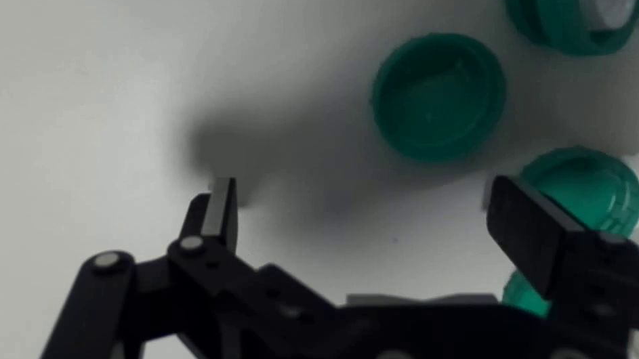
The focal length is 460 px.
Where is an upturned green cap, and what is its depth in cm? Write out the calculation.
Location: (439, 97)
Opposite edges: (370, 98), (505, 98)
Size in pixels = 505 - 370 = 135 px
Actual size: about 4.2 cm
Depth = focal length * actual size / size in pixels = 460 * 4.2 / 135 = 14.3 cm
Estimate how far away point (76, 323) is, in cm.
8.8
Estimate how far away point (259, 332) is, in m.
0.083
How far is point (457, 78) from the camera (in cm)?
15.0
